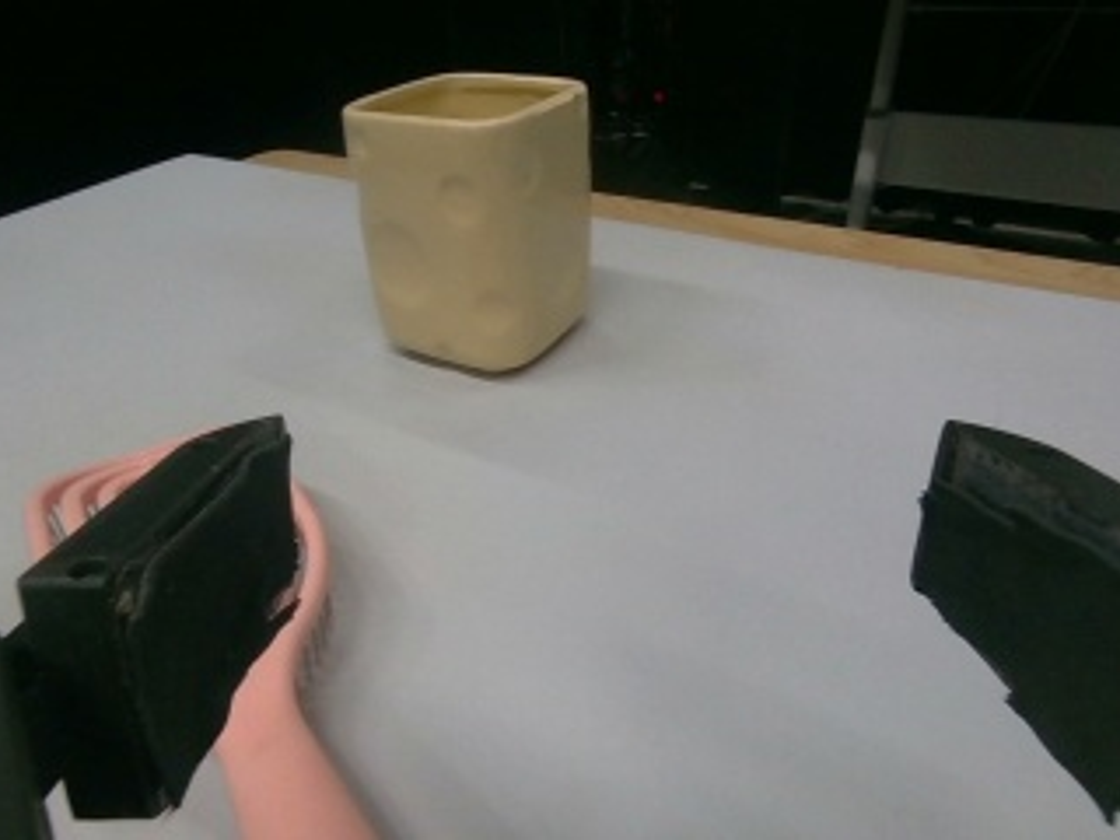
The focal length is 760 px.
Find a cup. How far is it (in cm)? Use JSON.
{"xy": [470, 141], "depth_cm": 27.7}
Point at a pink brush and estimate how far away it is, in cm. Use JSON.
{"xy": [288, 792], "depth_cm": 15.9}
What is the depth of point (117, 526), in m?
0.069
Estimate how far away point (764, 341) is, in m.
0.355
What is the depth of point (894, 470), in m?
0.273
